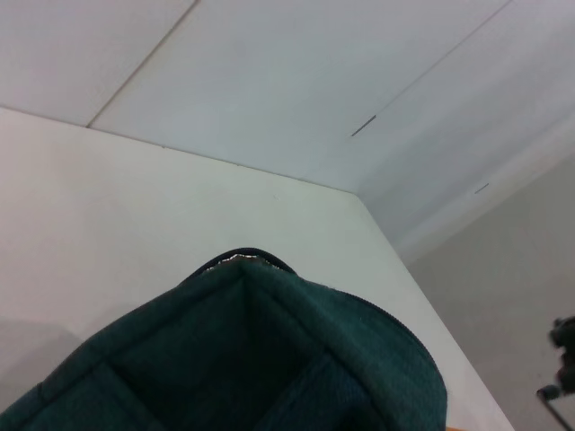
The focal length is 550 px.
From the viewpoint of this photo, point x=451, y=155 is 104.1 cm away.
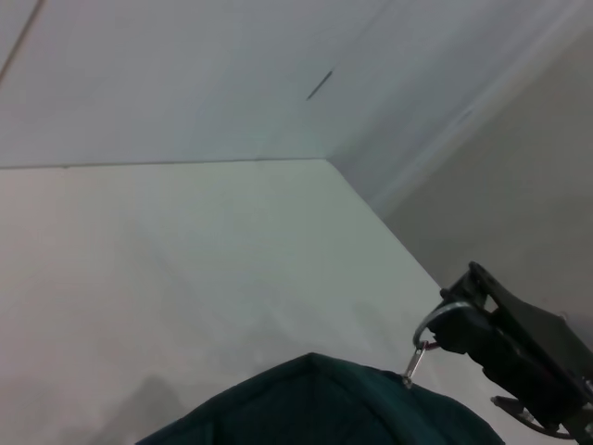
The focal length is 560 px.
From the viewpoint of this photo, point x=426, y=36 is 72.1 cm away.
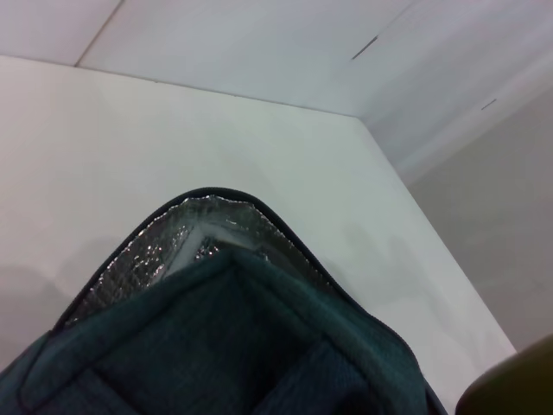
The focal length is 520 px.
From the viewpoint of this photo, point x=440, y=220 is 172.3 cm away.
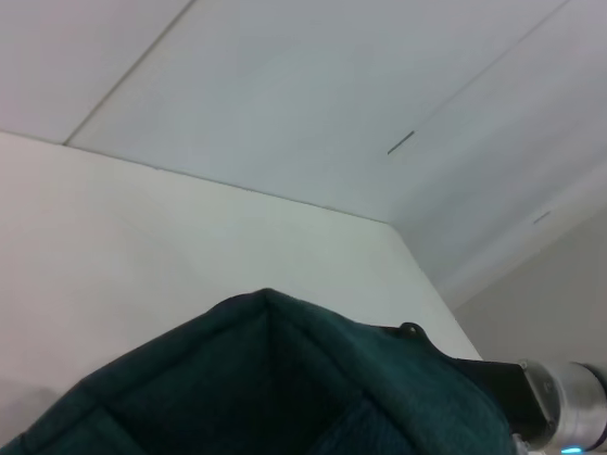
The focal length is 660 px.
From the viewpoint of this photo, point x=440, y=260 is 127.5 cm away.
